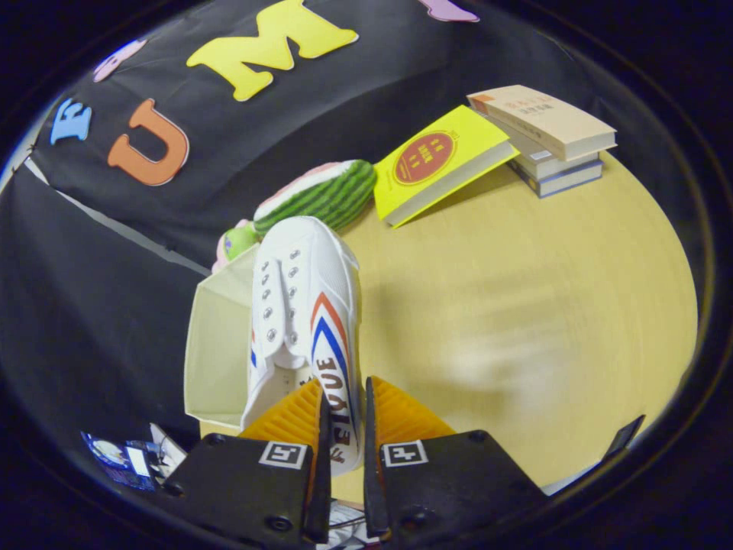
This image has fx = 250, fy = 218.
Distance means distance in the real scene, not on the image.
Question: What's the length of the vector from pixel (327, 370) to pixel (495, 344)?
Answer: 12 cm

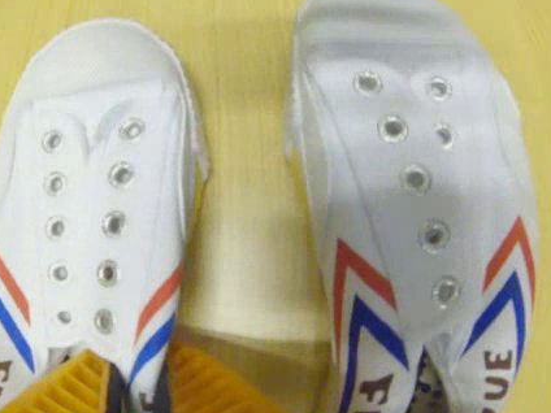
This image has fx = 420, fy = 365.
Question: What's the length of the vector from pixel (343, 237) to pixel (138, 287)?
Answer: 6 cm

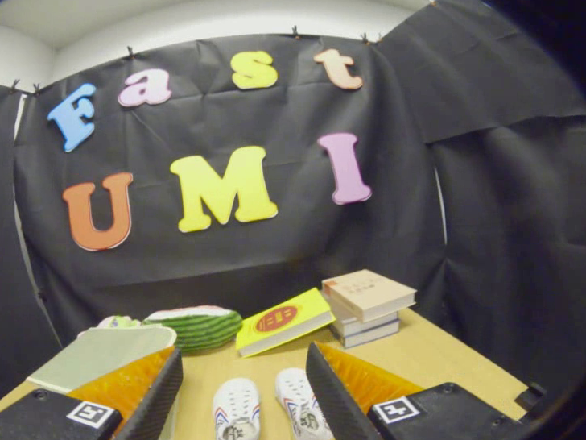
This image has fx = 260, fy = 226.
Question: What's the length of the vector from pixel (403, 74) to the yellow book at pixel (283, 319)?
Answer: 129 cm

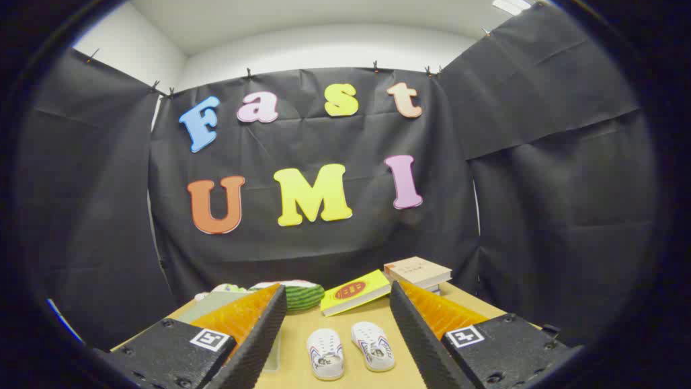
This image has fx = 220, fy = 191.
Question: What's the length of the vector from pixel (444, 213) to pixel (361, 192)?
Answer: 47 cm

